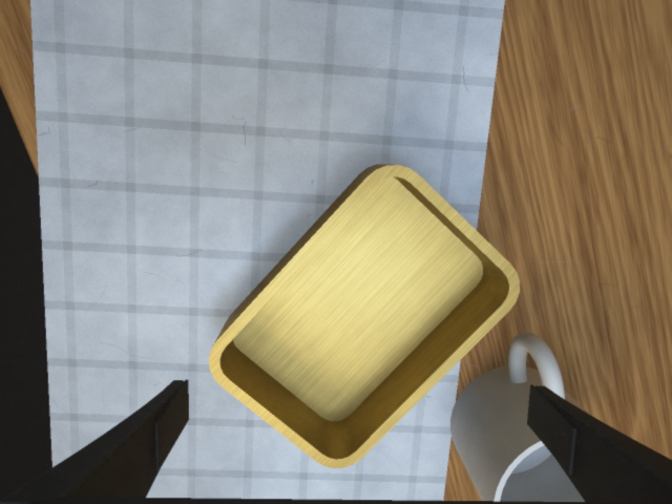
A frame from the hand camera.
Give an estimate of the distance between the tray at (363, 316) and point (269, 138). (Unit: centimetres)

~11.9 centimetres

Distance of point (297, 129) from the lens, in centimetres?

~27.2 centimetres

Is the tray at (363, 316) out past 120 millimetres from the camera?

Yes

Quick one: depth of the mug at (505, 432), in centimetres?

~25.1 centimetres

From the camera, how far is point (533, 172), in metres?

~0.284 metres

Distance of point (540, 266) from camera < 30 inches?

Yes

